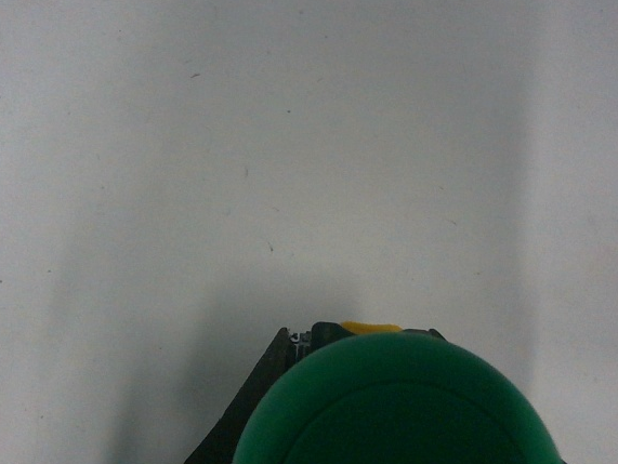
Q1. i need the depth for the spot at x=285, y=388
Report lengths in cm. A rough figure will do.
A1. It's roughly 6 cm from the lens.

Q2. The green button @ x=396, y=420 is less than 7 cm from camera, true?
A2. Yes

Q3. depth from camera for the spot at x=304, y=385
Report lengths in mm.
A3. 63 mm.

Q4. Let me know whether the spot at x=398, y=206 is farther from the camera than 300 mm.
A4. No

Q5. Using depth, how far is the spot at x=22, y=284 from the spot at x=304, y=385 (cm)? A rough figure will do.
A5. 10 cm

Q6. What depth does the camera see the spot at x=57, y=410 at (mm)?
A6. Maybe 114 mm.

